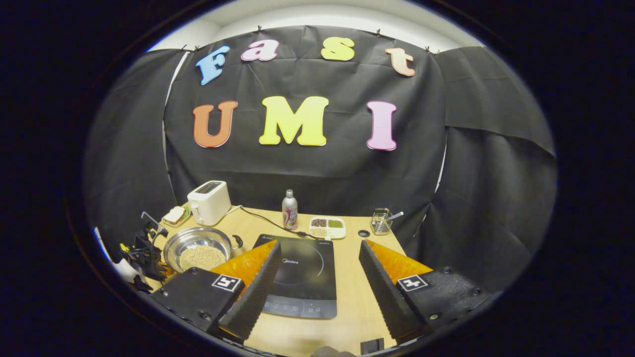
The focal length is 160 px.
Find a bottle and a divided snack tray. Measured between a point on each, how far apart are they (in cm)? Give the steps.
Bottle: at (289, 202), depth ≈ 62.9 cm
Divided snack tray: at (325, 223), depth ≈ 70.9 cm
Gap across the image ≈ 19.0 cm
Depth gap = 70.9 - 62.9 = 8.0 cm
Total distance = √(gap across the image² + depth gap²) = √(19.0² + 8.0²) = 20.6 cm
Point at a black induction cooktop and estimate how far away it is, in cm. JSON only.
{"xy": [303, 296], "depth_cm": 28.6}
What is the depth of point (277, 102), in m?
0.77
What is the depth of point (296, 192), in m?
0.90
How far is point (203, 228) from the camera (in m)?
0.48
